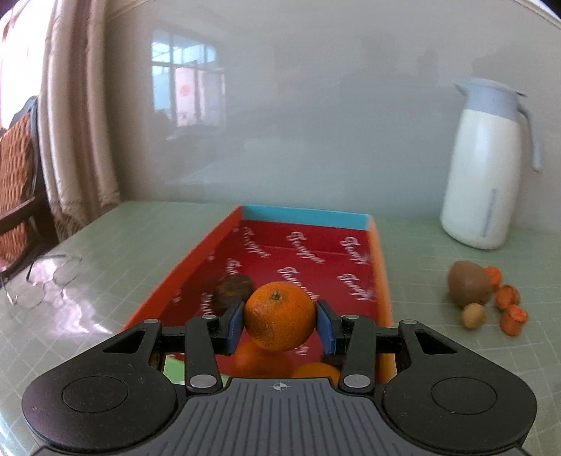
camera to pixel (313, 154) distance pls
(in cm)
46.2 cm
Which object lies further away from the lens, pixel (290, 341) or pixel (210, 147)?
pixel (210, 147)
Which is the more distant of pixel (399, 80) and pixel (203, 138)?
pixel (203, 138)
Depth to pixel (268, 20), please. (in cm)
36.0 cm
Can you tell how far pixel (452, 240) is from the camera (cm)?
35.6 cm
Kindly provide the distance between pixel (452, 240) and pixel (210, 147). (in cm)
48.6 cm
